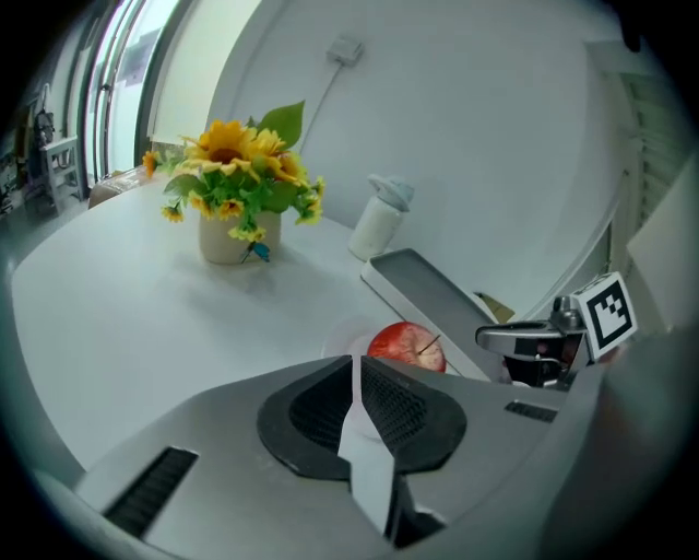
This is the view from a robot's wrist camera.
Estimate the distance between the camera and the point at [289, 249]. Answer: I'd say 0.281m.
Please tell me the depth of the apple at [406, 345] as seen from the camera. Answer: Roughly 0.137m from the viewpoint.
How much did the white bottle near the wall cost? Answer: I can't tell the bottle's price from the photo.
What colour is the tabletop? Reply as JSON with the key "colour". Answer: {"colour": "white"}
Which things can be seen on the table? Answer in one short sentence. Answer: There are yellow flowers in a pot, a white bottle, a grey tray and a red apple.
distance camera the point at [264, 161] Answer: Approximately 0.129m.
